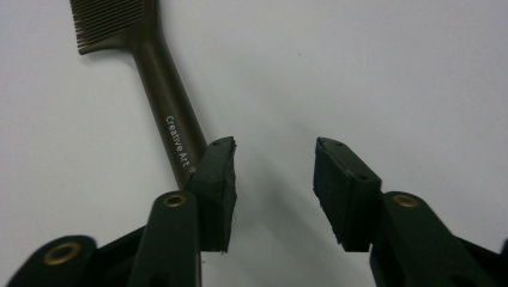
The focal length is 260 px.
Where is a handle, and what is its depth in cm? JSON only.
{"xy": [183, 141], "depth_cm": 10.8}
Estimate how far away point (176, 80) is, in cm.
13.0
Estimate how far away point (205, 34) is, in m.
0.156
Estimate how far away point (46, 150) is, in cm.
12.8
